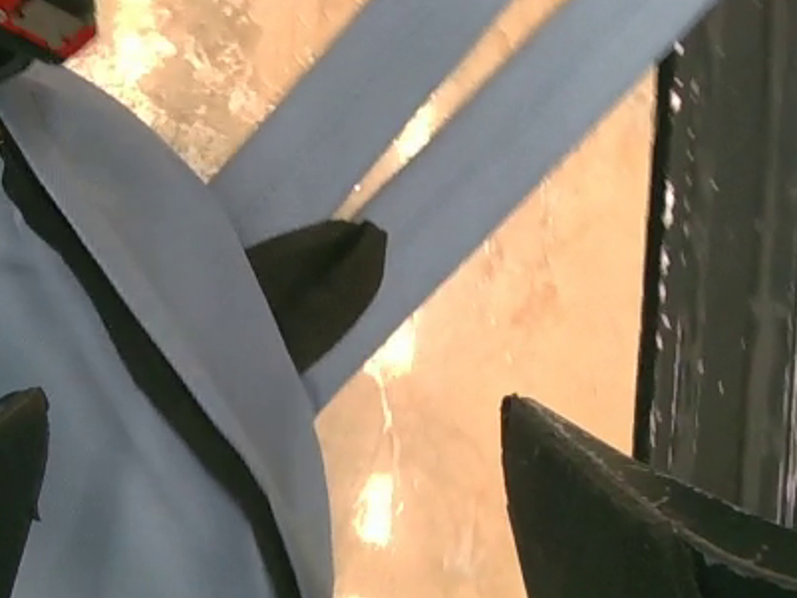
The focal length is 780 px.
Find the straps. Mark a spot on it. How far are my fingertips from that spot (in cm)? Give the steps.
Where the fingertips would meet: pixel (270, 414), depth ≈ 14.8 cm
Straps: pixel (499, 142), depth ≈ 31.7 cm
Forward = object depth − fingertip depth = 31.7 − 14.8 = 16.9 cm
Right of the fingertips ≈ 8.5 cm
Down from the fingertips ≈ -8.3 cm
Straight-line distance = √(forward² + right² + down²) = √(16.9² + 8.5² + (-8.3)²) = 20.7 cm
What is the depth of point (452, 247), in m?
0.312
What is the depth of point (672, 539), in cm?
8.2
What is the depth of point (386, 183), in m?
0.311
